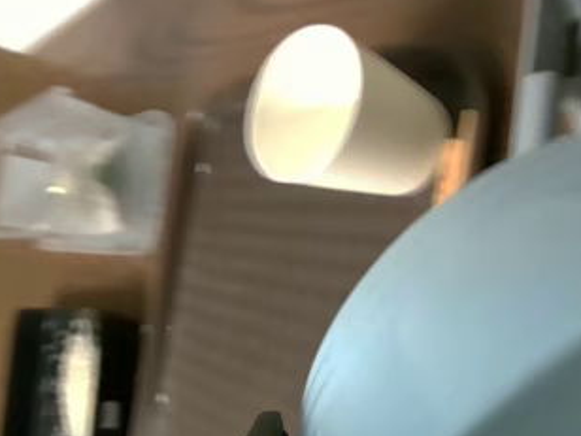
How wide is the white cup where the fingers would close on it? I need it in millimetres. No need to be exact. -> approx. 64 mm
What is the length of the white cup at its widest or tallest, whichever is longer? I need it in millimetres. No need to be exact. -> approx. 102 mm
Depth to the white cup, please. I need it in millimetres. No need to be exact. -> approx. 261 mm
